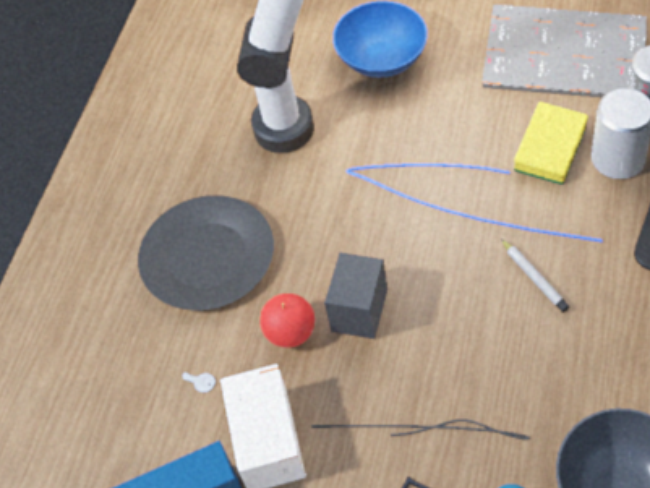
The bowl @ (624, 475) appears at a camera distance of 4.1 feet.
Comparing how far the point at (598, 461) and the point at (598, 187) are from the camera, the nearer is the point at (598, 461).
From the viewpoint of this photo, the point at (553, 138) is 4.9 feet away.
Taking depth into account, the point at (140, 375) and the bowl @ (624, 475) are 2.0 feet apart.
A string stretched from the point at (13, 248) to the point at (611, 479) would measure 5.6 feet.
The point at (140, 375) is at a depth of 4.6 feet.
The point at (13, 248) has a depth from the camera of 8.5 feet.
